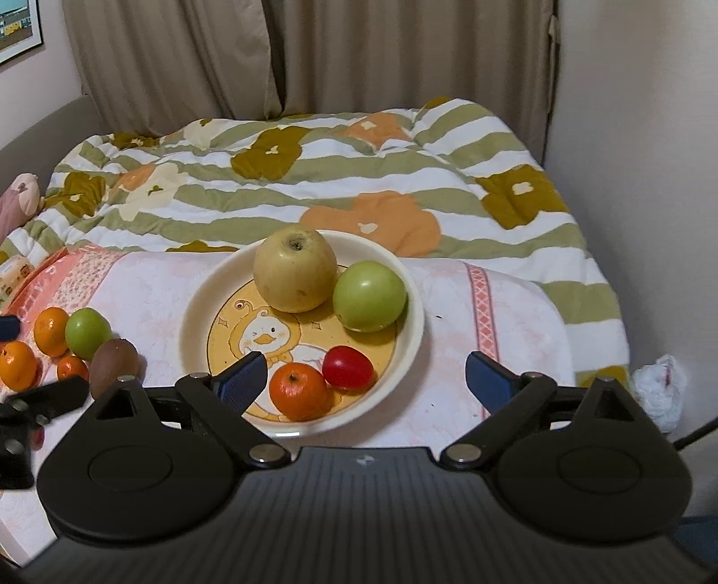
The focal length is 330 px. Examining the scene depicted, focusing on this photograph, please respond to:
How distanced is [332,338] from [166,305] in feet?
0.615

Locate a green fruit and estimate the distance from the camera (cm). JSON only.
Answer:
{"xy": [87, 331], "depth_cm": 23.5}

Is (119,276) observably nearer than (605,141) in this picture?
Yes

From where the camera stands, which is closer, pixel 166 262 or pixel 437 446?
pixel 437 446

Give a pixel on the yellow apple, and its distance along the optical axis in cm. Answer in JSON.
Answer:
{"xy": [295, 270], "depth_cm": 24.9}

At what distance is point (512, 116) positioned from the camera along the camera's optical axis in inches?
43.97

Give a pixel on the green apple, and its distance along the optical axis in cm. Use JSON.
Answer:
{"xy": [370, 297], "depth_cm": 23.7}

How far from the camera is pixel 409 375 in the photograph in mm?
241

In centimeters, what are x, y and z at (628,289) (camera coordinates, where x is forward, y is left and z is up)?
(64.4, -66.1, -2.9)

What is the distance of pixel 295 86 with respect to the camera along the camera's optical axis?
1.081m

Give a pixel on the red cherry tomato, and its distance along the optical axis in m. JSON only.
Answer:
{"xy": [348, 367], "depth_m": 0.216}

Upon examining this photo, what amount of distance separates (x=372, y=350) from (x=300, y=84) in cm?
115.9

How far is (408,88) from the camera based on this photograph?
111.7 centimetres

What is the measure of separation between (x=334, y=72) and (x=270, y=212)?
28.97 inches

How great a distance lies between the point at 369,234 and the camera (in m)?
0.632

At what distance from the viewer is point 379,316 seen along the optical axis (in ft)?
0.786

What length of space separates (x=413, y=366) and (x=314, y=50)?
122.2cm

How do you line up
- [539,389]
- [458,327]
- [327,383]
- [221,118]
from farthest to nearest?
[221,118] > [458,327] > [327,383] > [539,389]

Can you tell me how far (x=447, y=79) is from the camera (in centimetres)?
107.0

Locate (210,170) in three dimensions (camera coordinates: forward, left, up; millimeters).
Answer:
(890, 458, 321)

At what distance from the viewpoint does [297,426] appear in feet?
0.606
